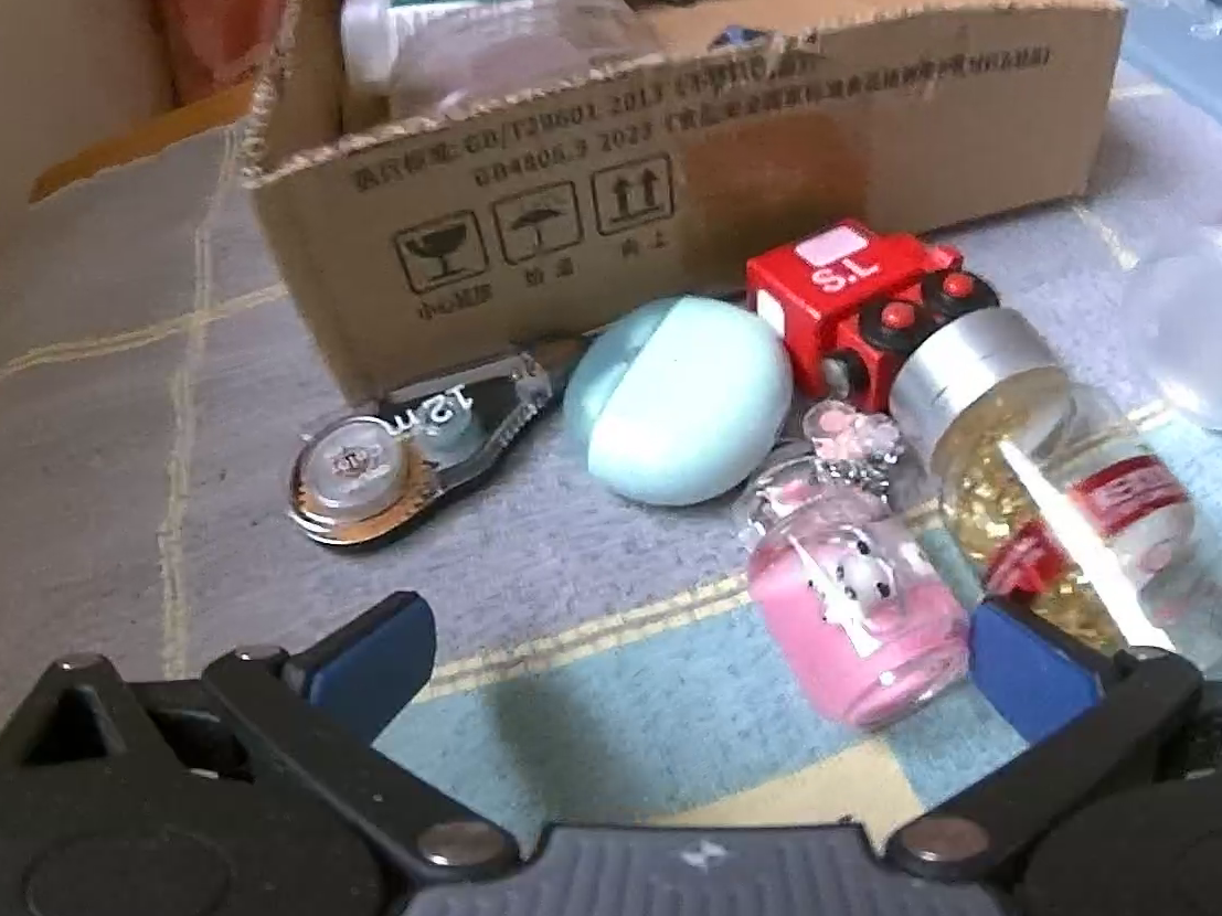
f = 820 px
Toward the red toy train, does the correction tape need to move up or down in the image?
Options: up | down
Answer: up
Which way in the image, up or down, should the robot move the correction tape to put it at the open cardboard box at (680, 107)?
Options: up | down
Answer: up
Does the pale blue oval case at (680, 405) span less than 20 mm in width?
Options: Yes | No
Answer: No
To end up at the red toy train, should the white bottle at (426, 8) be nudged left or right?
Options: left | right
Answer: right
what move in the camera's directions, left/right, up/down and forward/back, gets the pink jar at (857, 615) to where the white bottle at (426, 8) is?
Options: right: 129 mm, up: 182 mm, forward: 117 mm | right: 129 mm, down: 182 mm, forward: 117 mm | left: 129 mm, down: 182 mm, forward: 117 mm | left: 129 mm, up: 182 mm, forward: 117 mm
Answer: left: 129 mm, up: 182 mm, forward: 117 mm
